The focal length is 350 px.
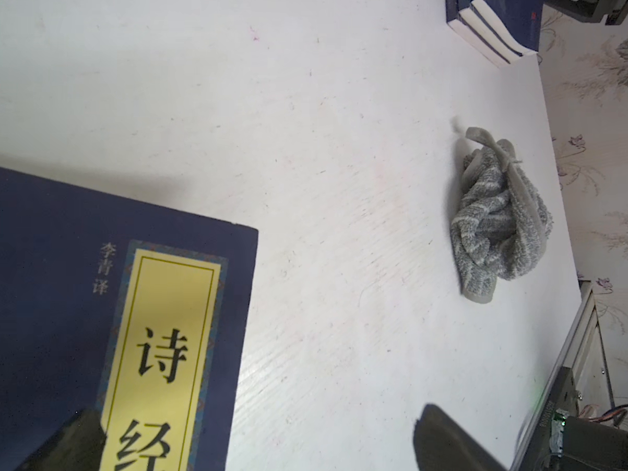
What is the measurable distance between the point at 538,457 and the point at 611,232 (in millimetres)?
405

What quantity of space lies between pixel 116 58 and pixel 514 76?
19.64 inches

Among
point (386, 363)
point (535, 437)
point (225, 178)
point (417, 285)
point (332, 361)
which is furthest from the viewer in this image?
point (535, 437)

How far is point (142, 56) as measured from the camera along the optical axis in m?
0.14

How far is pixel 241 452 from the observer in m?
0.17

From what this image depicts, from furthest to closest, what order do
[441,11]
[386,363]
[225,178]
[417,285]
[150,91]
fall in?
[441,11]
[417,285]
[386,363]
[225,178]
[150,91]

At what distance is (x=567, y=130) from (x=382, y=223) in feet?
1.79

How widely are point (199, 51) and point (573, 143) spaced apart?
0.68 m

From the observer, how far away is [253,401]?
0.17 meters

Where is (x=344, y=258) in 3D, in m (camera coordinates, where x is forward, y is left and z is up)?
(0.229, -0.017, -0.013)

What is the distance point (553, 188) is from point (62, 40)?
63.4cm

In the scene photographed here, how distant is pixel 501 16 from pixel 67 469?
0.46 metres

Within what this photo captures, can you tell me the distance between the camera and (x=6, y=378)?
0.09 metres

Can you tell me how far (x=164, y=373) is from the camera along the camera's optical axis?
4.61 inches

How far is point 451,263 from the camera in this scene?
331 millimetres

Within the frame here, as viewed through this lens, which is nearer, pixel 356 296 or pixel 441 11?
pixel 356 296

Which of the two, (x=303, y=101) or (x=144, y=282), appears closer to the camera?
(x=144, y=282)

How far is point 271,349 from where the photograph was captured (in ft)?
0.60

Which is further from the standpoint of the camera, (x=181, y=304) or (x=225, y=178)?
(x=225, y=178)

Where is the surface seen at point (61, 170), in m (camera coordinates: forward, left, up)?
(0.118, 0.094, 0.023)

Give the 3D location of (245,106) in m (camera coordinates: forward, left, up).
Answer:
(0.179, 0.037, 0.063)

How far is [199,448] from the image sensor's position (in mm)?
121

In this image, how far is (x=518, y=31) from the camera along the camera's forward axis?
0.40m
